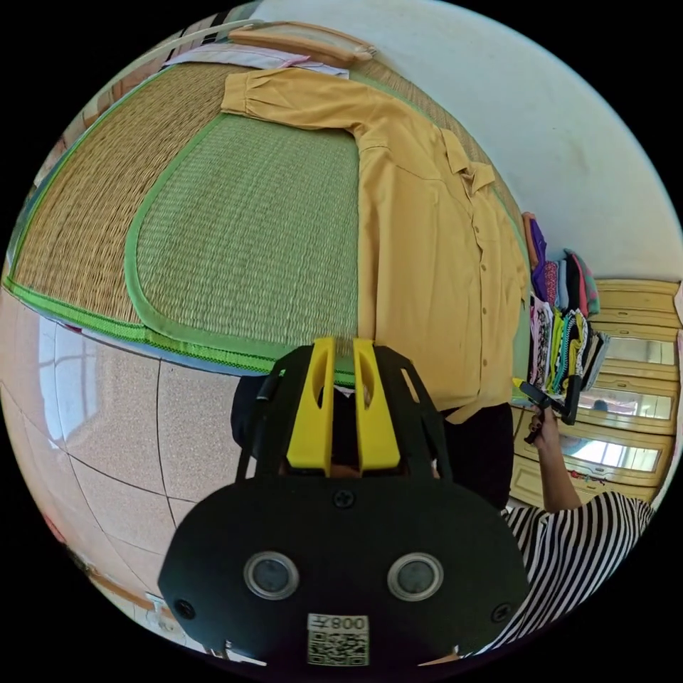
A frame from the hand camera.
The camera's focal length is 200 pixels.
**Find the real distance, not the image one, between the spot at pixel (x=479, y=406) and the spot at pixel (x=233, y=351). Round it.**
61 cm.

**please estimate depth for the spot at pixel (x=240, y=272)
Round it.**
18 cm.

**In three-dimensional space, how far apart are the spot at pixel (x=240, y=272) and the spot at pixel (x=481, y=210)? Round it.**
68 cm.

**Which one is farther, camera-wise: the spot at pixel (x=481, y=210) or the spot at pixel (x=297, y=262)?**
The spot at pixel (x=481, y=210).

